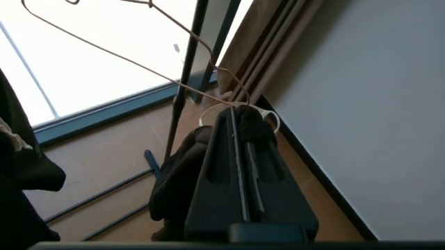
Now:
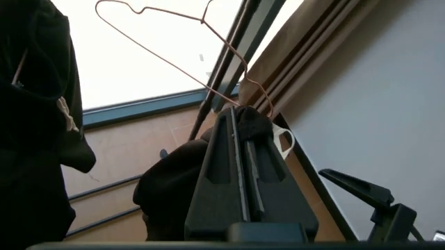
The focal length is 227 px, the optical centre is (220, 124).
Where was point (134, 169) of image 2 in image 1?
[119, 175]
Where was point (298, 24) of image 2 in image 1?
out of view
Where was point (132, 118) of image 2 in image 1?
[109, 122]
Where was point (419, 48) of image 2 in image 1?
[393, 10]
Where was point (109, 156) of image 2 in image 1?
[90, 166]
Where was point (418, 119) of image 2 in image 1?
[398, 83]
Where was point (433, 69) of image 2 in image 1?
[408, 30]
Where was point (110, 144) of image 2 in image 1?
[89, 152]
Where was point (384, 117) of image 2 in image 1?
[365, 86]
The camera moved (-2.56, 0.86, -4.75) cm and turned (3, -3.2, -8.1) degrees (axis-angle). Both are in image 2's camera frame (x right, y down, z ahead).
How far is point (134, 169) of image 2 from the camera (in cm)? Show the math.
Match in image 1: (119, 175)
Lens distortion: small
Without the rotation = (119, 175) rotated by (-3, 3.2, 8.1) degrees = (126, 172)
Disparity in x = 126 - 134 = -8 px, too small to triangulate
Estimated depth ≈ 123.7 cm
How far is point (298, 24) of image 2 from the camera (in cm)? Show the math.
Match in image 1: out of view, so can't triangulate
Estimated depth ≈ 98.9 cm
